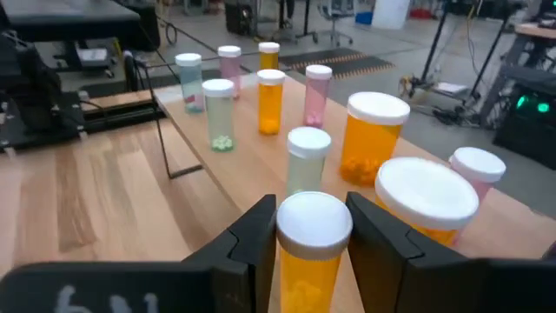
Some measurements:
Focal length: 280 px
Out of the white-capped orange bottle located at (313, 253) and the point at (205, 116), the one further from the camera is the point at (205, 116).
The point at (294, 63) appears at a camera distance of 362.8cm.
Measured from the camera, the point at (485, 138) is 240.4cm away.
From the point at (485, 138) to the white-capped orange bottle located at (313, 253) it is 291.3cm.
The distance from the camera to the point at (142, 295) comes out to 3.4cm.
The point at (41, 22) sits 73.2cm from the camera.
